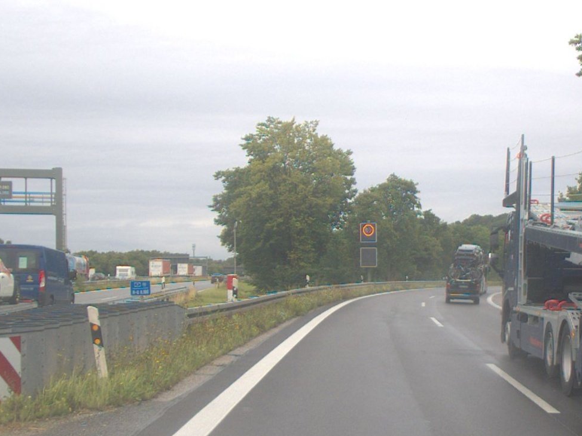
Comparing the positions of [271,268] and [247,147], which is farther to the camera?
[271,268]

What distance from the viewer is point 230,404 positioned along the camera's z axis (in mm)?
11017

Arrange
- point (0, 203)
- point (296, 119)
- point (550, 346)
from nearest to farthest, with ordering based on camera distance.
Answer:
point (550, 346) → point (296, 119) → point (0, 203)

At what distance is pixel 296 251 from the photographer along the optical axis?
52373 millimetres

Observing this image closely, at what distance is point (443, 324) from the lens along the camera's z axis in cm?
3028

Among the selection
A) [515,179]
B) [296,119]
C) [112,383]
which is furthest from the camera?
[296,119]

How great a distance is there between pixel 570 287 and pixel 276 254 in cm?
4240

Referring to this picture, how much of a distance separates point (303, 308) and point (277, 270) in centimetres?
1940

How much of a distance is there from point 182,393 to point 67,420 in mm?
2290

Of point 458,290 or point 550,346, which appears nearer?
point 550,346

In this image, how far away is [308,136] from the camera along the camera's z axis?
5018 centimetres

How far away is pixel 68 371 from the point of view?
36.9 feet

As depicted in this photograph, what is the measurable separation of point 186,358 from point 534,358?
237 inches

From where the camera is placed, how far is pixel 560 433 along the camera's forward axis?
9.32m

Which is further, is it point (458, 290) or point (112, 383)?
point (458, 290)

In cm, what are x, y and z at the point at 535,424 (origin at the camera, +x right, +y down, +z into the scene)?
(258, 209, 1001)

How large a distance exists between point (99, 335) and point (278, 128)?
139ft

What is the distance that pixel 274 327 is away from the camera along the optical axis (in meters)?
25.0

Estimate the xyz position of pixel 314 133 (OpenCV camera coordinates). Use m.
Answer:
(1.28, -4.28, 51.57)

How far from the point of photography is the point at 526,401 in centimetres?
1150

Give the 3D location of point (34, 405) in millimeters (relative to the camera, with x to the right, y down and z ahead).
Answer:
(-2573, 1803, 9852)

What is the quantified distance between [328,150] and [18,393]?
140 ft

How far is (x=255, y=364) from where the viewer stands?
15.9 metres
